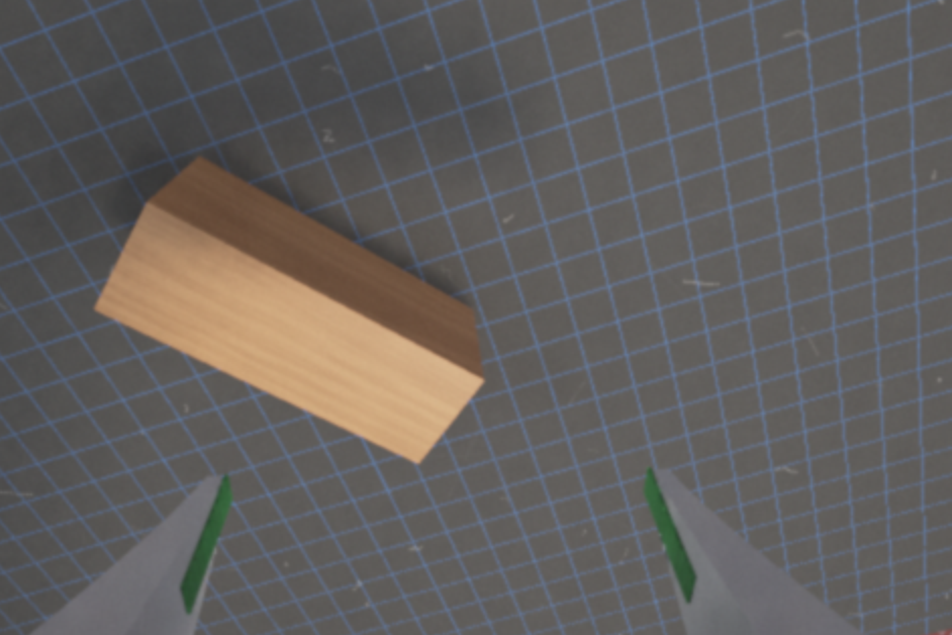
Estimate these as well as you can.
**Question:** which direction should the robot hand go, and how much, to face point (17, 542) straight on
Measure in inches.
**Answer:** left: 8.9, down: 6.8

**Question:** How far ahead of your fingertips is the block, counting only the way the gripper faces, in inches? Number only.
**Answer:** 3.5

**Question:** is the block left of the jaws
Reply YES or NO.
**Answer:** YES

